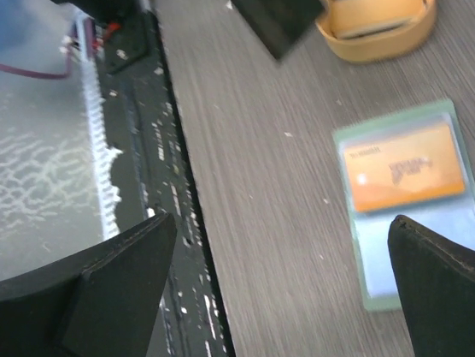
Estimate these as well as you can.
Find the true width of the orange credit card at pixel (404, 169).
5.4 cm.
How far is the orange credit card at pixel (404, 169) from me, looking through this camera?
29.4 cm.
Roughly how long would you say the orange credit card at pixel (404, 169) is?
8.6 cm.
